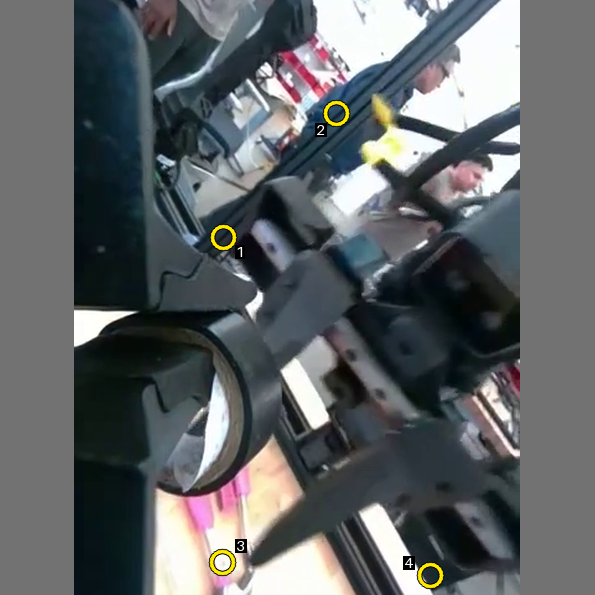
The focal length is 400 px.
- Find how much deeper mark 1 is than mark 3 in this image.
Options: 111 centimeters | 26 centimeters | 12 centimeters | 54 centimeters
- 26 centimeters
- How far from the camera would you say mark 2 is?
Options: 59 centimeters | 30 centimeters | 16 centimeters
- 59 centimeters
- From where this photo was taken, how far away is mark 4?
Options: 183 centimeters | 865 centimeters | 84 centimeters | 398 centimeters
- 183 centimeters
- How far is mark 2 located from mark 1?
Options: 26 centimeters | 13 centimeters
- 26 centimeters
